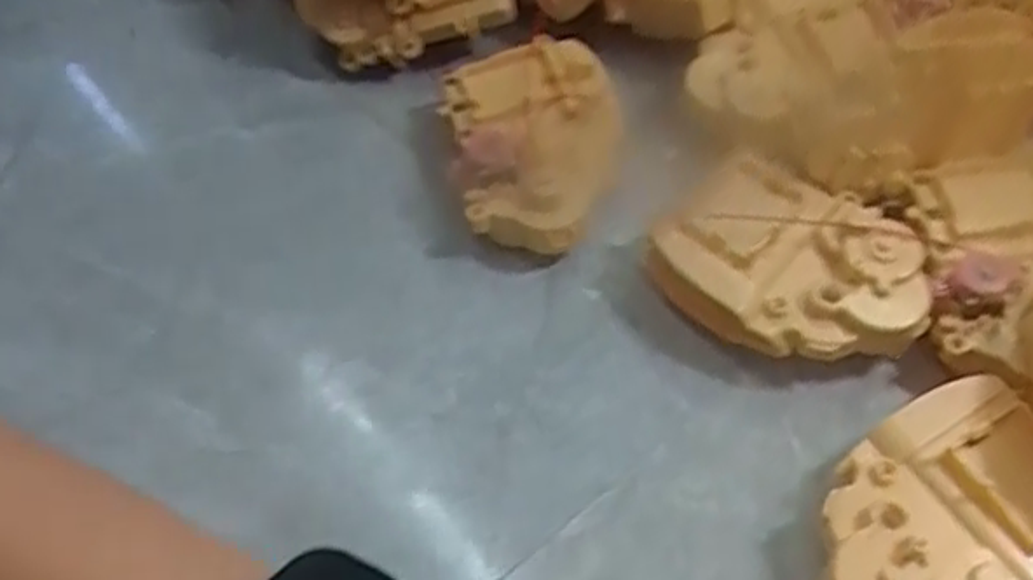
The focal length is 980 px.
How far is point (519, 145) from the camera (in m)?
0.408
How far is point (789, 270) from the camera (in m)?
0.361
